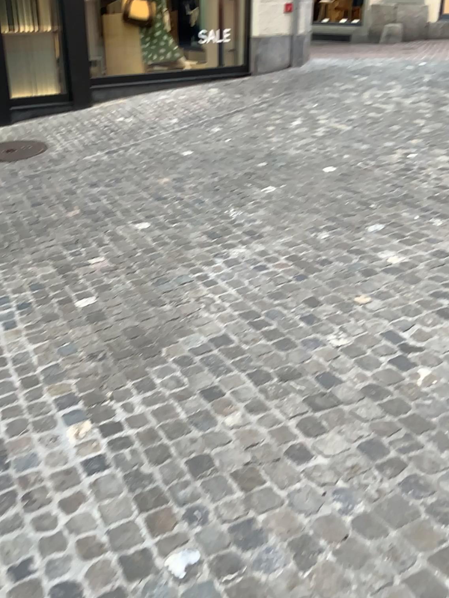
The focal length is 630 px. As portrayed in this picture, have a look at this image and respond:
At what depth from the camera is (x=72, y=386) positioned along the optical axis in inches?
101

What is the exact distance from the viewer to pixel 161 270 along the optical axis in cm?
349

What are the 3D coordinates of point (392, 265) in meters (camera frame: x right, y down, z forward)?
(0.86, -0.18, 3.27)

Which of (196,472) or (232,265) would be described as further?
(232,265)

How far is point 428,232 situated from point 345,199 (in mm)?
764

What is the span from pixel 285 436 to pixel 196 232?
79.9 inches

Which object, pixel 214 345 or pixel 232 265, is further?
pixel 232 265

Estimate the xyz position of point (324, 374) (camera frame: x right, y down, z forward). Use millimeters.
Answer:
(388, 294, 2471)

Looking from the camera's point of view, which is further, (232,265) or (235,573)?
(232,265)

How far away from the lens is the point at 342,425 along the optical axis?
220 centimetres

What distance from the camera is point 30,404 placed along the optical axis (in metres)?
2.47

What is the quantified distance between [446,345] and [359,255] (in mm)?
954

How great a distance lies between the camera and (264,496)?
1933 millimetres

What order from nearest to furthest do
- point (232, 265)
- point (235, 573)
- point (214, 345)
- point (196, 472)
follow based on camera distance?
1. point (235, 573)
2. point (196, 472)
3. point (214, 345)
4. point (232, 265)

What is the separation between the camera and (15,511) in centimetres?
195

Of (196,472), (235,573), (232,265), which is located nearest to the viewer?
(235,573)

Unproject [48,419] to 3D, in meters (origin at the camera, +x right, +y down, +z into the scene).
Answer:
(-0.66, 0.45, 2.37)

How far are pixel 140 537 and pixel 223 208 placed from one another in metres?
2.81

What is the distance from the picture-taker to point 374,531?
5.84ft

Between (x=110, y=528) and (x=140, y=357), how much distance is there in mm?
952

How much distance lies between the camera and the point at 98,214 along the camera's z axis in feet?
14.6

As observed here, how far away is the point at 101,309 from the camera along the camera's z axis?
10.3ft

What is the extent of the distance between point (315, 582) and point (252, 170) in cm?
375
